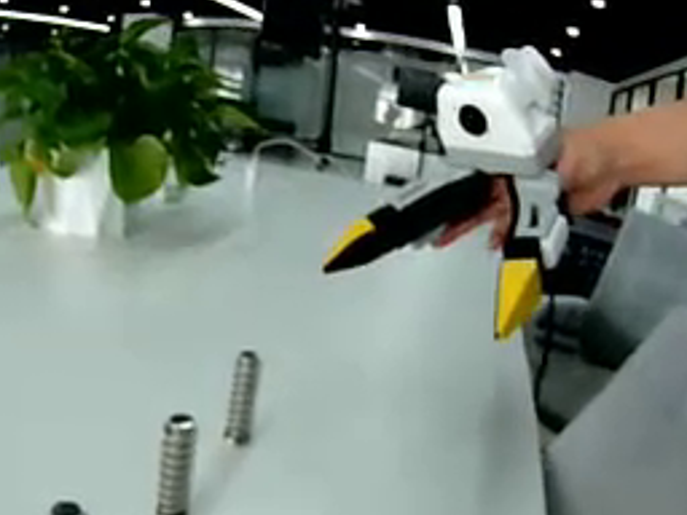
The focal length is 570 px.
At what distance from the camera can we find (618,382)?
38.2 cm

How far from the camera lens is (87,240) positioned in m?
0.69

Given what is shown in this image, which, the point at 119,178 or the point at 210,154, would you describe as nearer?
the point at 119,178

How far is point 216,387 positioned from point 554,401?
45.62 inches

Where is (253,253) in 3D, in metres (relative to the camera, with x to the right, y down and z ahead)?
(-0.120, -0.006, 0.765)

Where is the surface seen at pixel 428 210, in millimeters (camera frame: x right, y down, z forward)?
(59, -33, 392)

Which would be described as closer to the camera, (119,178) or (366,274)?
(119,178)

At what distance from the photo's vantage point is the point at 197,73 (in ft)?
2.26

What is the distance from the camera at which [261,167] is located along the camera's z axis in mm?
1772

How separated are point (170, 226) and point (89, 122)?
0.26 m

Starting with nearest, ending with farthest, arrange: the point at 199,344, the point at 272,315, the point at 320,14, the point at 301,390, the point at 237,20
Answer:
the point at 301,390
the point at 199,344
the point at 272,315
the point at 320,14
the point at 237,20

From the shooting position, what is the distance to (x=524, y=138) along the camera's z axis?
0.36 meters

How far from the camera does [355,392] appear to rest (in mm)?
435

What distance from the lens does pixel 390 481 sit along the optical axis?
0.33 meters

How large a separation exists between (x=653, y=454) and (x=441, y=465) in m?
0.15

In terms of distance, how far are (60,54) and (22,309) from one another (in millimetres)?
378

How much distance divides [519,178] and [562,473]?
20.6 cm

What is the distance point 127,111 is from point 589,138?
49.8 centimetres

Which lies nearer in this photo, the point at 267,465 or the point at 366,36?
the point at 267,465

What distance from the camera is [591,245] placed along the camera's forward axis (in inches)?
108.47

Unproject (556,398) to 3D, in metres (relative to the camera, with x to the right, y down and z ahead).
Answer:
(0.556, 0.318, 1.352)

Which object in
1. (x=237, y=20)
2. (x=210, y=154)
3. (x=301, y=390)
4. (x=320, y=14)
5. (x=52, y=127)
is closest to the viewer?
(x=301, y=390)

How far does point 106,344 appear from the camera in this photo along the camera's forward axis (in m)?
0.42
